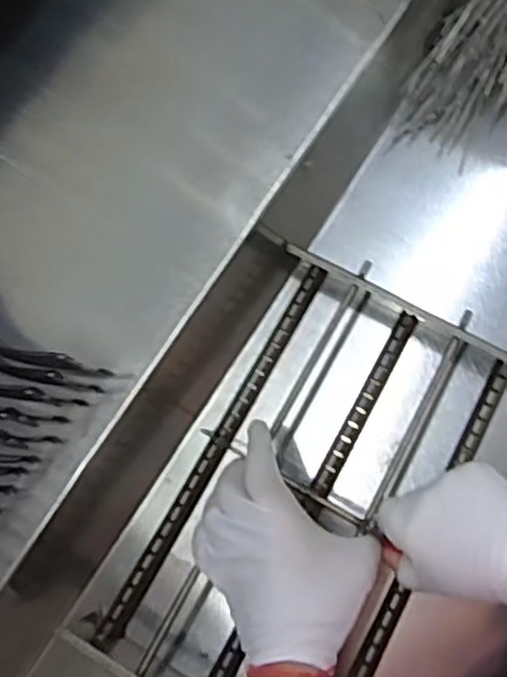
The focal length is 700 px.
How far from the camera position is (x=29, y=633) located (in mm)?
618

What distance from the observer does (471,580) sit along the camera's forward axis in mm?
445

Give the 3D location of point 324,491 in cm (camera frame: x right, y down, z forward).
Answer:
(6.1, 11.4, 56.8)

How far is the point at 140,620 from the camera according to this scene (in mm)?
610

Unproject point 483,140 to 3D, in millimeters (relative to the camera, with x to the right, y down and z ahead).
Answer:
(207, -178, 582)

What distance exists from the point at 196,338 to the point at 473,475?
0.252 meters

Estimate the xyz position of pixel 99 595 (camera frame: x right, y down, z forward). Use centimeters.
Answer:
(-10.4, 18.3, 59.1)

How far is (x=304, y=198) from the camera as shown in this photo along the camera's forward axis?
625 millimetres

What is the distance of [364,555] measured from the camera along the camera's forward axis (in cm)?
48.3

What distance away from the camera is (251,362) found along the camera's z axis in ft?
1.928

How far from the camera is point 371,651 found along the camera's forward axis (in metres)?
0.528

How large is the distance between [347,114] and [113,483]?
365 millimetres

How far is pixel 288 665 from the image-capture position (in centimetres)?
45.1

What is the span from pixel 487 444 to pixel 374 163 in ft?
0.846

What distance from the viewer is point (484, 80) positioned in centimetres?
56.1
